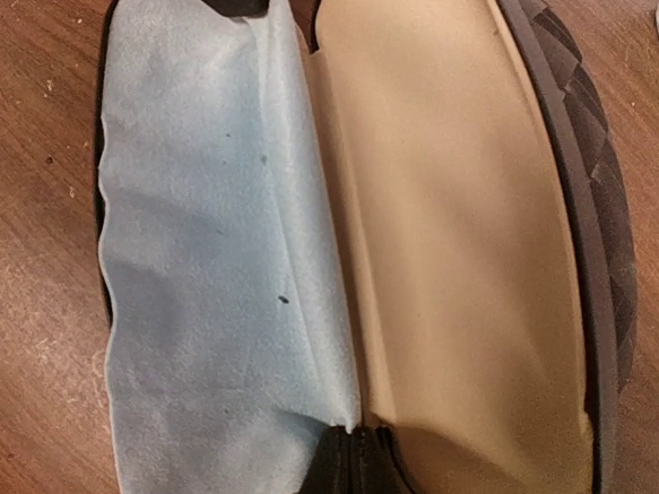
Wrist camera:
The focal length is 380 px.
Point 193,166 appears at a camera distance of 10 cm.
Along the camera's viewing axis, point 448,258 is 8 cm out.
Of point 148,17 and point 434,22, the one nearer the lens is point 434,22.
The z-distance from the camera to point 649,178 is 14 cm.
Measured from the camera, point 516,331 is 6 cm away.
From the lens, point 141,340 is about 9 cm away.
